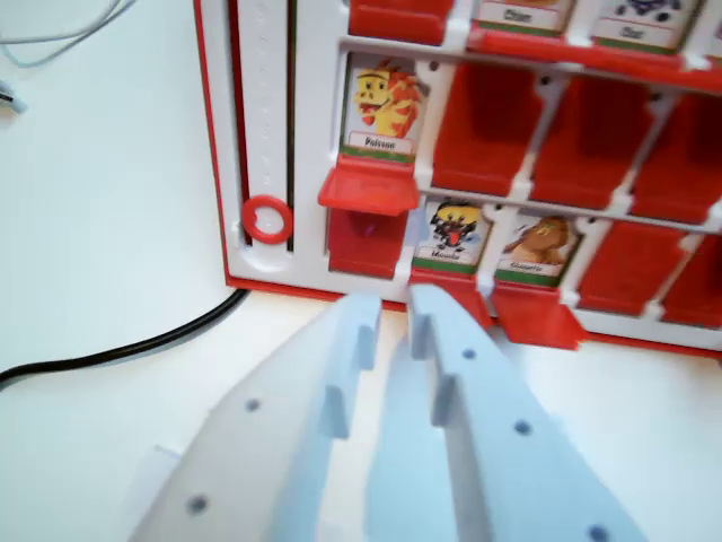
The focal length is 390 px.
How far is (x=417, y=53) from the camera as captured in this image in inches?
4.25

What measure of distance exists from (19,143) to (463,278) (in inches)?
8.68

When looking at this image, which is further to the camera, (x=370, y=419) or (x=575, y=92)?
(x=370, y=419)

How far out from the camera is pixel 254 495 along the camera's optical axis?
50mm

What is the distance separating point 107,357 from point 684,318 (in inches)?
8.61

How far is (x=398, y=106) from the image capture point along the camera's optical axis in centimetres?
12.3

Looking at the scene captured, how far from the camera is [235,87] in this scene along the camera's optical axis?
0.400ft

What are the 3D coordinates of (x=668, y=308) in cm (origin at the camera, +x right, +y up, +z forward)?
(11.1, -1.8, 14.4)

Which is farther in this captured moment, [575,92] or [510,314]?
[510,314]

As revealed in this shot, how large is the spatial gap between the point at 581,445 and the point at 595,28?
0.488ft

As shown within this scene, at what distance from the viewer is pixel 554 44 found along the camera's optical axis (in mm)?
99

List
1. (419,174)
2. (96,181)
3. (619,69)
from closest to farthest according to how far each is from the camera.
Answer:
(619,69) → (419,174) → (96,181)

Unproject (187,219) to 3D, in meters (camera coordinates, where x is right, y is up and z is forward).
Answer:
(-0.081, 0.018, 0.179)

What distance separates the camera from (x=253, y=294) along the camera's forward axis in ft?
0.565

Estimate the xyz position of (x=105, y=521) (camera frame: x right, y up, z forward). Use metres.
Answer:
(-0.103, -0.104, 0.153)

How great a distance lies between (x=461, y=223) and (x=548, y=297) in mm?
43

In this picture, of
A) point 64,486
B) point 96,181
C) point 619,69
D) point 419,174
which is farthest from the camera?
point 96,181

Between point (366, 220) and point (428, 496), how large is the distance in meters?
0.111

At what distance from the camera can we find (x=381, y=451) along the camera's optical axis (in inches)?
6.21

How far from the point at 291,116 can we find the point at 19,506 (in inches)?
7.51

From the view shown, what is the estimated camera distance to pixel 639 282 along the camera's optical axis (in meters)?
0.140

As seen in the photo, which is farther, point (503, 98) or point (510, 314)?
point (510, 314)

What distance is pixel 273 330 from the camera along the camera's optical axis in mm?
169
